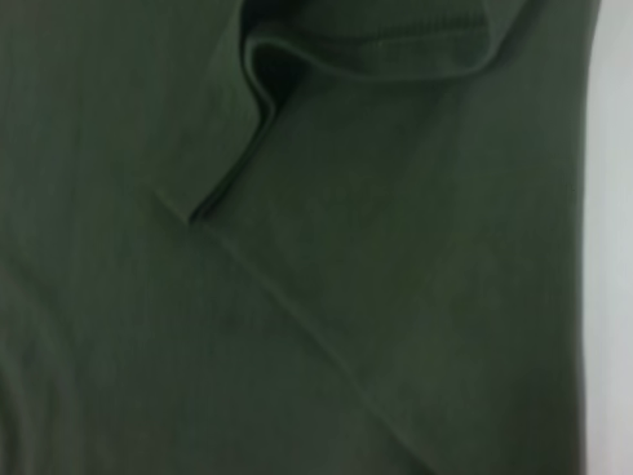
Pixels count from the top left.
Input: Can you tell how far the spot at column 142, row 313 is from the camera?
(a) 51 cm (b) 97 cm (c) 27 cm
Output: (c) 27 cm
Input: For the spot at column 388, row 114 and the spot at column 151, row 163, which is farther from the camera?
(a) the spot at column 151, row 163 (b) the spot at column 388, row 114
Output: (a) the spot at column 151, row 163
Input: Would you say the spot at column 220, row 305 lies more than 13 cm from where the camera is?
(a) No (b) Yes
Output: (b) Yes
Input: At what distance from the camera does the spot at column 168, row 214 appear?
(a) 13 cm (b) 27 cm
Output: (b) 27 cm
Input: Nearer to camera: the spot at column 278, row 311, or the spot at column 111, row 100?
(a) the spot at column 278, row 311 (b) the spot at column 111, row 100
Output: (a) the spot at column 278, row 311
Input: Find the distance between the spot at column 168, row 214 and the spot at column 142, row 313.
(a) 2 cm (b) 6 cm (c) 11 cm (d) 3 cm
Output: (d) 3 cm
